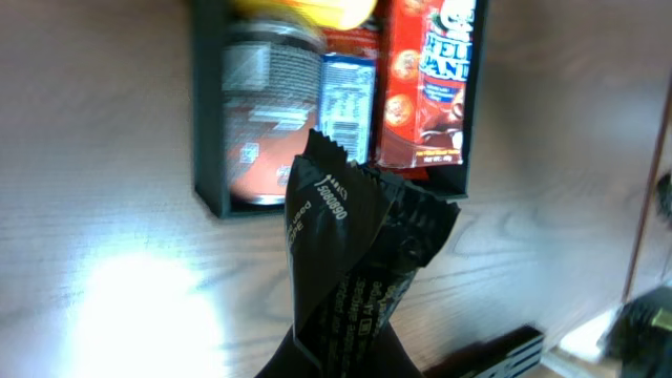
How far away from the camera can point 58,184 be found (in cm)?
20.4

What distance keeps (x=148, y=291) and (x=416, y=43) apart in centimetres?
25.2

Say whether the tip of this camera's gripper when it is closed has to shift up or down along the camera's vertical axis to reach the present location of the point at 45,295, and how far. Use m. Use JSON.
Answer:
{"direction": "down", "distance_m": 0.033}

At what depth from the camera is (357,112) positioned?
0.23 metres

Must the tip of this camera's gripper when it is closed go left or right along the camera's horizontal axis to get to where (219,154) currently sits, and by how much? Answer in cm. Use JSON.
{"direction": "left", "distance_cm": 6.2}

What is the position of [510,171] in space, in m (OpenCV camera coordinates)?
(0.221, -0.022, 0.437)

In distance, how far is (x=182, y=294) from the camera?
0.26m

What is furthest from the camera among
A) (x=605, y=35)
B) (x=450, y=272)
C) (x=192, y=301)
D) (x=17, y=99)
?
(x=605, y=35)

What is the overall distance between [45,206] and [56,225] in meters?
0.01

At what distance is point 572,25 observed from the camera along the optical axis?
0.44m

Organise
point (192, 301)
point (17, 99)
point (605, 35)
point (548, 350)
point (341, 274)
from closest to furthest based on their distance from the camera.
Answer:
point (341, 274) → point (17, 99) → point (192, 301) → point (605, 35) → point (548, 350)

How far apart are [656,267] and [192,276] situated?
1.02 metres

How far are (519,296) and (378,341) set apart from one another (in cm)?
53.7

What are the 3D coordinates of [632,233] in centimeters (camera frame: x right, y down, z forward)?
(60.5, 9.2, 69.4)

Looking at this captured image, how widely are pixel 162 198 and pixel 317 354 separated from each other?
0.21 meters

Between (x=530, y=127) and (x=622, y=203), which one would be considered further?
(x=622, y=203)

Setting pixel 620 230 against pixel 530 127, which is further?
pixel 620 230

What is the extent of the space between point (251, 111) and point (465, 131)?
0.16 m

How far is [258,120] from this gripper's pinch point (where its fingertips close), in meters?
0.13

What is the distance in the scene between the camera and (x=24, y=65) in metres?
0.19

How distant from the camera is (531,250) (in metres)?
0.50

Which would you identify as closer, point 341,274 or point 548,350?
point 341,274

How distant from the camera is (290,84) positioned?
195mm

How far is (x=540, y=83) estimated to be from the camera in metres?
0.43

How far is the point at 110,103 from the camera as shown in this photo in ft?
0.69

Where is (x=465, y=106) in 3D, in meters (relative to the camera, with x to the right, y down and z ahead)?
(0.095, -0.062, 0.255)

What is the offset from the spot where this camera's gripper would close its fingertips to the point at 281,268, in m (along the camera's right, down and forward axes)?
(-0.048, 0.035, 0.199)
